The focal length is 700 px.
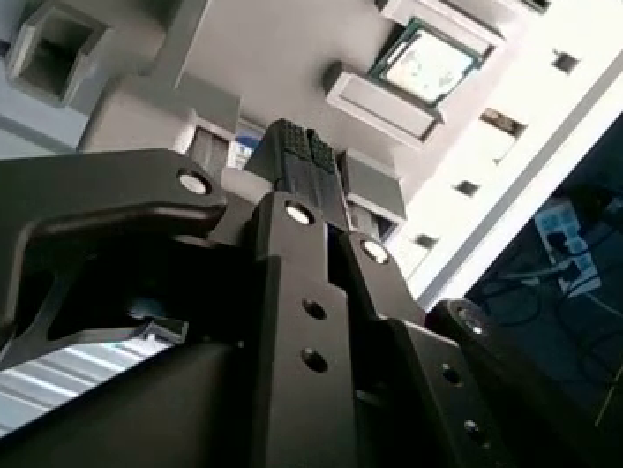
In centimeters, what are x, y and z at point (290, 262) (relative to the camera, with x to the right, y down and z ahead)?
(-0.3, 0.4, 10.9)

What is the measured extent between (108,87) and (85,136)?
0.66 inches

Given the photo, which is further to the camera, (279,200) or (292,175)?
(292,175)

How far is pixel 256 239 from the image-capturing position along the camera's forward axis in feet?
0.379

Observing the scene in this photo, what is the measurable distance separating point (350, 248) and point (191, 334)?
34 mm

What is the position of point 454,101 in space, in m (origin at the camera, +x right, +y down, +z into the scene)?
(0.069, -0.065, 0.347)

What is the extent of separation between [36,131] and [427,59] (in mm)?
203

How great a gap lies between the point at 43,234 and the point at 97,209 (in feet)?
0.034

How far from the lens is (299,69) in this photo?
1.102ft

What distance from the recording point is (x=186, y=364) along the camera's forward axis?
8.5cm

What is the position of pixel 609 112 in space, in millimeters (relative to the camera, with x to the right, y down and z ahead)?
(148, -61, 360)

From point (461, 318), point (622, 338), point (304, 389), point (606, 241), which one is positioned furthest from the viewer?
point (622, 338)

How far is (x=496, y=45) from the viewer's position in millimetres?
321

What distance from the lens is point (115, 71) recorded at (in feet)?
1.092

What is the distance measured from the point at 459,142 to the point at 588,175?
3.369 ft

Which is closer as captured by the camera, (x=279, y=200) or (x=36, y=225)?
(x=36, y=225)

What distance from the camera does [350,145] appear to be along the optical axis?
14.17 inches

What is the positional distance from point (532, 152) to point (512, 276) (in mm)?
1100

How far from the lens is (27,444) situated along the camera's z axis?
64mm

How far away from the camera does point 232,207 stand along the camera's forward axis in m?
0.127

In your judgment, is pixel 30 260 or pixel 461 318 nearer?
pixel 30 260

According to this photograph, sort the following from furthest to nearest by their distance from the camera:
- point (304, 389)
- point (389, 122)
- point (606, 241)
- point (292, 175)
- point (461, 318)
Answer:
point (606, 241) > point (389, 122) > point (292, 175) > point (461, 318) > point (304, 389)

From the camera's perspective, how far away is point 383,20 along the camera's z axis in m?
0.324
